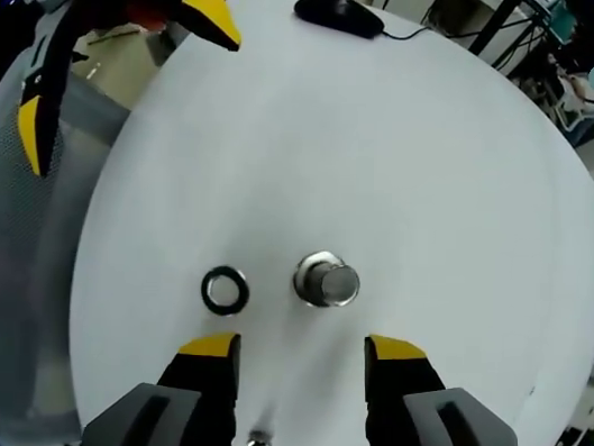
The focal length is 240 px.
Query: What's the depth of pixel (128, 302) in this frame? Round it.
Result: Around 15 cm.
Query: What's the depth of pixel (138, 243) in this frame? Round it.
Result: Around 16 cm.
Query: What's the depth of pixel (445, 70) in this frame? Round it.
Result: Around 21 cm.
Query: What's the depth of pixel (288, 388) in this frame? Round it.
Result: Around 14 cm.
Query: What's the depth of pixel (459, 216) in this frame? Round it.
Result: Around 17 cm.
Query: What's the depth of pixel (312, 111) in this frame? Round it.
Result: Around 18 cm.
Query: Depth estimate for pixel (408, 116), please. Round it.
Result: Around 19 cm.
